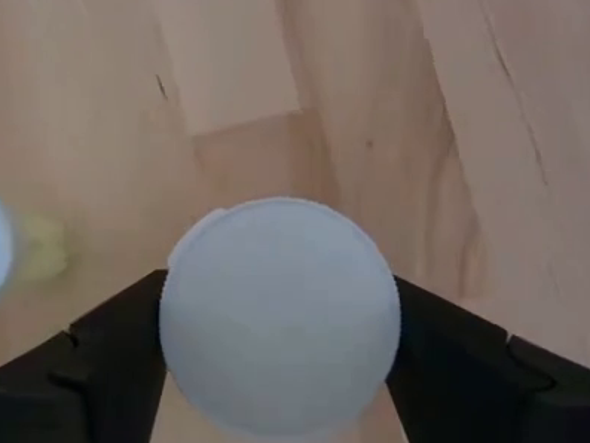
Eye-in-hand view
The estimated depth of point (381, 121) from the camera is 17.9 cm.
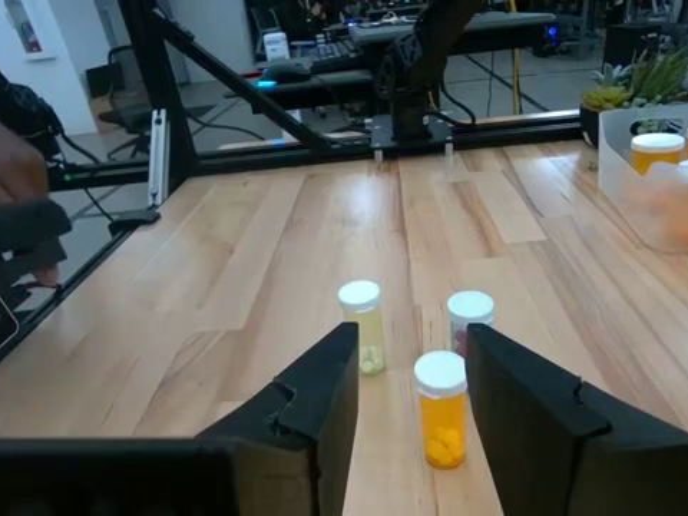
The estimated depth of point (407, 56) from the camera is 62.9 cm.
